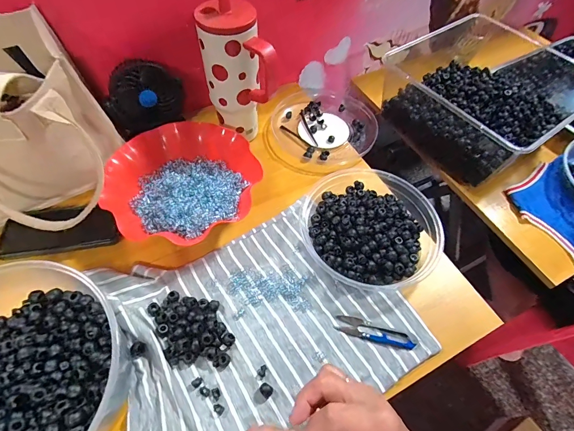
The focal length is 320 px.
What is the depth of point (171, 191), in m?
0.48
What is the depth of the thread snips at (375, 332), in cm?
41.6
